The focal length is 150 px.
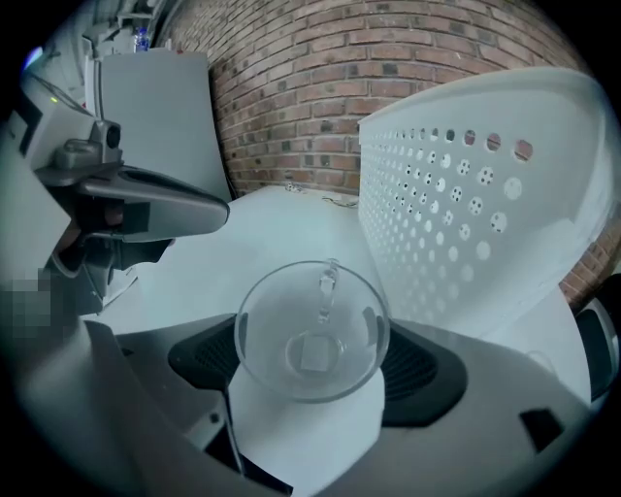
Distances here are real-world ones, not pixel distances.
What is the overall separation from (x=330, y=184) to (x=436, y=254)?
494 mm

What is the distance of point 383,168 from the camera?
16.2 cm

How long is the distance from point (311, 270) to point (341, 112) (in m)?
0.507

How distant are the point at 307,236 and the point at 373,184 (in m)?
0.161

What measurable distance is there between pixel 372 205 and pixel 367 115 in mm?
333

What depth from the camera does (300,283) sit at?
0.096 m

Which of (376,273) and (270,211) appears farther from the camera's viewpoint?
(270,211)

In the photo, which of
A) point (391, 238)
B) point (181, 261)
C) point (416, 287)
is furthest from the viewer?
point (181, 261)

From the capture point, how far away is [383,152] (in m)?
0.152

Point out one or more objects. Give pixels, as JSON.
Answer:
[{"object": "clear glass cup", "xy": [311, 330]}]

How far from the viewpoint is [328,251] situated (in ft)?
0.855

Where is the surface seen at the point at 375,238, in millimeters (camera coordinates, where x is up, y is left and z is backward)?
(14, -102, -225)

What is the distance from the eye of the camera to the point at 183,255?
0.274m

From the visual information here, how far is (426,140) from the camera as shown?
0.074 m

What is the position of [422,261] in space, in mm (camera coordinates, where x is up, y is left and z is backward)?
(-12, -90, -102)

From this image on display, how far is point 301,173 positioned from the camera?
54.8 centimetres

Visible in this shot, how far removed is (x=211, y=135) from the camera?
0.531 meters

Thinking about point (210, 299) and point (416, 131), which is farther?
point (210, 299)
